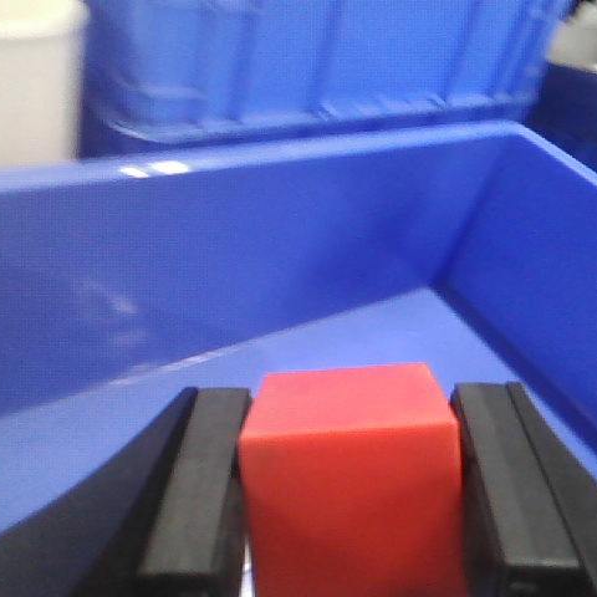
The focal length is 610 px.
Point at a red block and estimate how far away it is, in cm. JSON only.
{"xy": [351, 453], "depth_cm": 9.1}
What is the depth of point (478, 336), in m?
0.558
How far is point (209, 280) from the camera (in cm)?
41.8
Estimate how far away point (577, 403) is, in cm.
51.3
